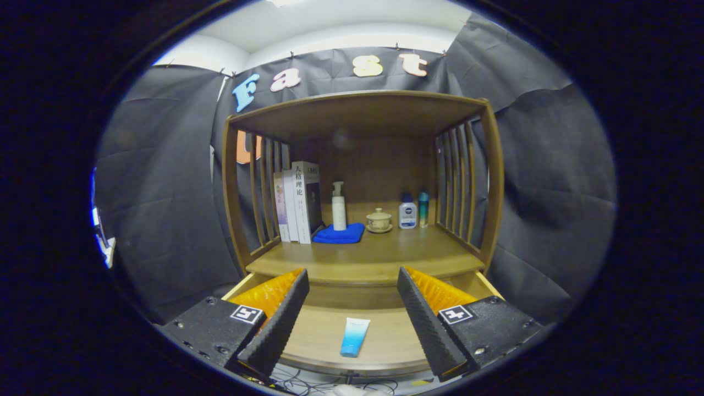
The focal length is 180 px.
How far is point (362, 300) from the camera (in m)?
0.374
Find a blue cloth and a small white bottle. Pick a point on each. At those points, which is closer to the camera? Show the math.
Blue cloth: at (328, 235), depth ≈ 51.7 cm
Small white bottle: at (407, 208), depth ≈ 59.0 cm
Compare the depths: 51.7 < 59.0
Answer: blue cloth
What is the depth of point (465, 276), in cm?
29.3
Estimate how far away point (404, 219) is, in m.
0.598
